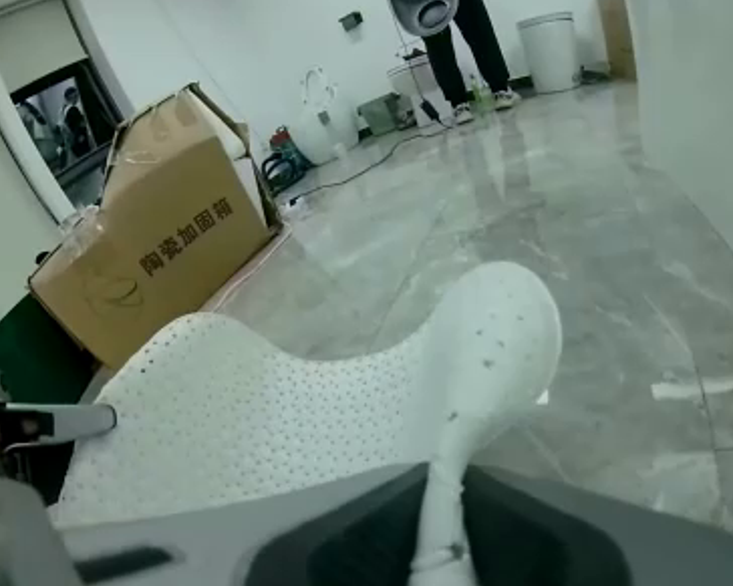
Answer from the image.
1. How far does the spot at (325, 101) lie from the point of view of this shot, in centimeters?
Around 250.2 cm.
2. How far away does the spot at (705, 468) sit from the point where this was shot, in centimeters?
11.4 cm or so.
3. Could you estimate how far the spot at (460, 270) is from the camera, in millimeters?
Close to 470 mm.
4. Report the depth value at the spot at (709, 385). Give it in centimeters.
Approximately 15.0 cm.
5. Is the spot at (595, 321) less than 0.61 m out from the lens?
yes
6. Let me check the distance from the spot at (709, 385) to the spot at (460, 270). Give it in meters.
About 0.370 m apart.
